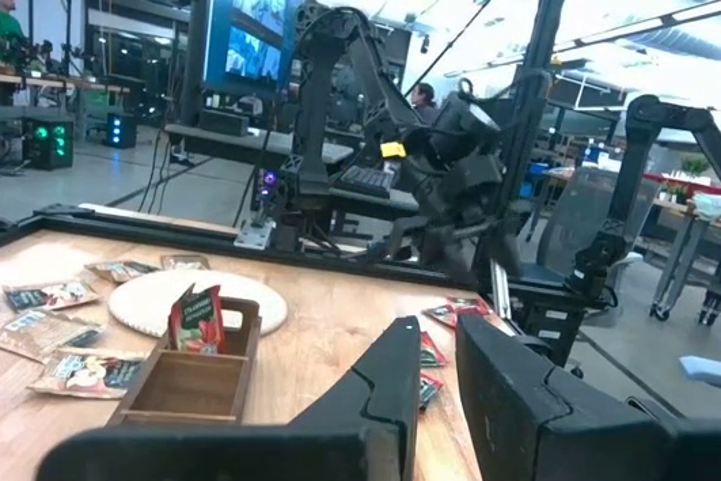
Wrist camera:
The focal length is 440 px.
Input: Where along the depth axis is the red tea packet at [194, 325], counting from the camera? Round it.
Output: 15 in
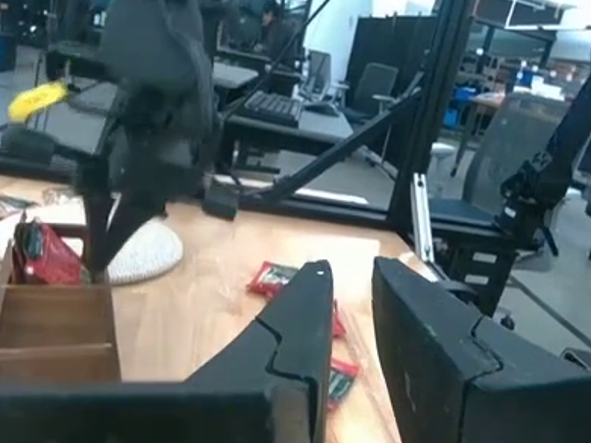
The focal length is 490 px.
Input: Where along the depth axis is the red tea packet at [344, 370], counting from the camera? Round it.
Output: 16 in
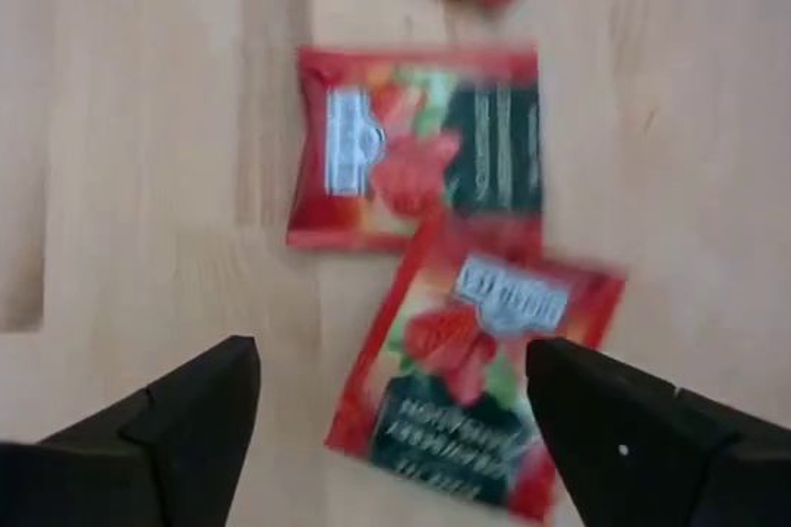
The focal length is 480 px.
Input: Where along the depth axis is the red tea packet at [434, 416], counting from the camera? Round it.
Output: 5 in
